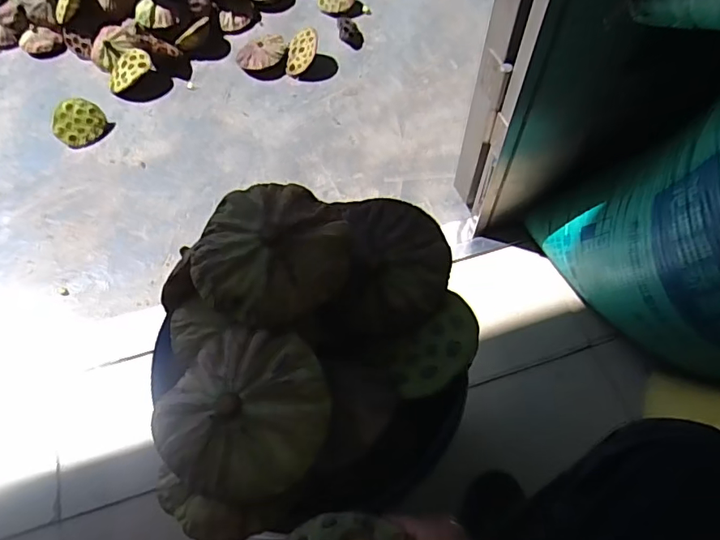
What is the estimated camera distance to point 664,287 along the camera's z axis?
576 mm

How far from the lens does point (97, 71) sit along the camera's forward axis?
1.217 m

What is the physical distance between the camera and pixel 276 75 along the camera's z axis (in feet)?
3.861

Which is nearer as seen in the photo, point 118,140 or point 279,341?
point 279,341

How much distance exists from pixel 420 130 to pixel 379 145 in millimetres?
98

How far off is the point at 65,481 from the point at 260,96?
0.852 meters

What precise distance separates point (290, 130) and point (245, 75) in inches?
8.90

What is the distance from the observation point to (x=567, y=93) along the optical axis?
651mm

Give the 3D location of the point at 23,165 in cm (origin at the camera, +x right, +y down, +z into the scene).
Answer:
(-71.2, -22.0, 105.5)

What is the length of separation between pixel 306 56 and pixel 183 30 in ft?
1.084

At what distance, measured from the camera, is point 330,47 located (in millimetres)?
1246

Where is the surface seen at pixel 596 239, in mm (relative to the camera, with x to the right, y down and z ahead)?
(328, -42, 692)

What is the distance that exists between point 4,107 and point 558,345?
1274 millimetres

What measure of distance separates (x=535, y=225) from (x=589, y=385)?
277 millimetres

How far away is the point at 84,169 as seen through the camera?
104.7 cm

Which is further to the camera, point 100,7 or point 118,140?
point 100,7

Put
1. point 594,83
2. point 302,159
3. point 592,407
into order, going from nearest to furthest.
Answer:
point 594,83 → point 592,407 → point 302,159

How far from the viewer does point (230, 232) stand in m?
0.390

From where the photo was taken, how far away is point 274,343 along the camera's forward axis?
37.2 centimetres

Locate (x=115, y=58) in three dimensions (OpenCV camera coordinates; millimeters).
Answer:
(-573, -495, 1169)

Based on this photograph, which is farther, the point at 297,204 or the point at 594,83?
the point at 594,83

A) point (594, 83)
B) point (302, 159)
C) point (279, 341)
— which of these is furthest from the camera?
point (302, 159)

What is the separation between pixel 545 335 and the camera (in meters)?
0.814
